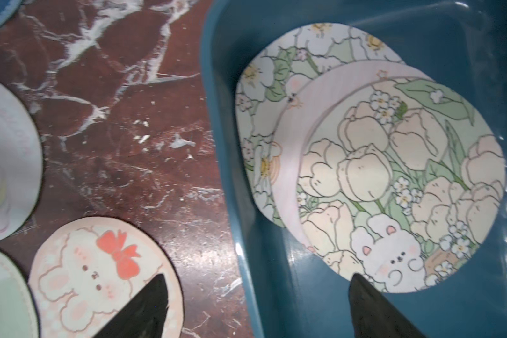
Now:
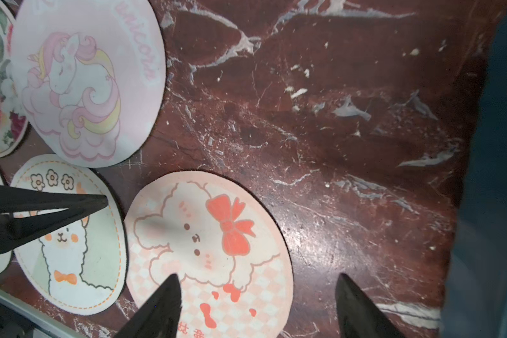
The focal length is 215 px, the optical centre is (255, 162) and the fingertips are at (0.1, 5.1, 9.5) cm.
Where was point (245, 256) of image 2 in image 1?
[137, 275]
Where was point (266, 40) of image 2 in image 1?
[112, 108]
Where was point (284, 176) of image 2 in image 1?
[150, 202]
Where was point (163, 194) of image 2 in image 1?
[59, 247]
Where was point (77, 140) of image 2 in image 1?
out of view
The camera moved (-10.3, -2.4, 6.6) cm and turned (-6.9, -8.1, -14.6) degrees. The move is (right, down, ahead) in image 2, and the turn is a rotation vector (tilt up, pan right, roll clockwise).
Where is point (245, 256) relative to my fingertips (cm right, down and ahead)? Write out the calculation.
In image 1: (137, 275)
Lens distortion: small
With the camera's turn undone = (137, 275) rotated by (6.9, 8.1, 14.6) degrees = (159, 212)
Shift in x = 159 - 245 = -86 px
Pixels from centre = 159 - 255 = -96 px
Depth = (focal length × move right - pixels from centre × move ahead) / shift = (215 × (-10.3) - (-96) × 6.6) / (-86) = (-2214.5 - (-633.6)) / (-86) = -1580.9 / (-86) = 18.4 cm
Right of the camera ≈ -0.9 cm
Down from the camera ≈ 7.5 cm
From the fingertips = (right, down, depth) - fingertips = (-0.9, 7.5, 18.4) - (0.1, 5.1, 9.5) = (-1.0, 2.4, 8.9) cm
Between the fingers? no
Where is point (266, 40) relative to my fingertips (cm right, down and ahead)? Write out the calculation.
In image 1: (112, 108)
Lens distortion: small
With the camera's turn undone = (112, 108) rotated by (6.9, 8.1, 14.6) degrees = (167, 55)
Shift in x = 167 - 266 = -99 px
Pixels from centre = 167 - 255 = -88 px
Depth = (focal length × move right - pixels from centre × move ahead) / shift = (215 × (-10.3) - (-88) × 6.6) / (-99) = (-2214.5 - (-580.8)) / (-99) = -1633.7 / (-99) = 16.5 cm
Right of the camera ≈ 0.8 cm
Down from the camera ≈ -8.7 cm
From the fingertips = (right, down, depth) - fingertips = (0.8, -8.7, 16.5) - (0.1, 5.1, 9.5) = (0.7, -13.8, 7.0) cm
Between the fingers? no
